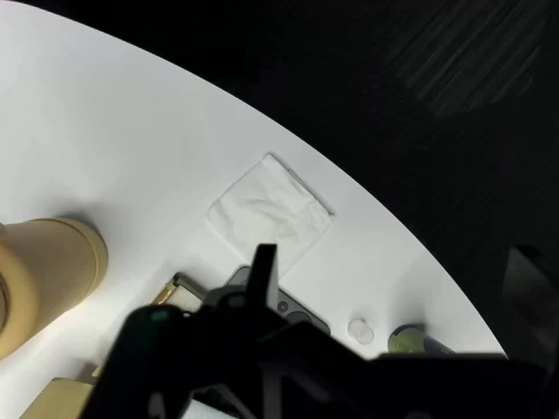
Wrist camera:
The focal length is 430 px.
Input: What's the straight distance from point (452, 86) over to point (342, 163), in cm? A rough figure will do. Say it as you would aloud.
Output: Forty-three centimetres
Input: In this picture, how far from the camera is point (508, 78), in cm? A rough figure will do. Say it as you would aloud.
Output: One hundred thirty-four centimetres
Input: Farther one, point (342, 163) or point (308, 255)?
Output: Point (342, 163)
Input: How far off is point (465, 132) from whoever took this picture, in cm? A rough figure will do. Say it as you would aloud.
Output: One hundred thirty-two centimetres
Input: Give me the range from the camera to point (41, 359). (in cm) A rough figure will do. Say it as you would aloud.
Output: Forty-seven centimetres
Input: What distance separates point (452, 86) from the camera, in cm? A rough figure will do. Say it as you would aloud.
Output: One hundred thirty-two centimetres
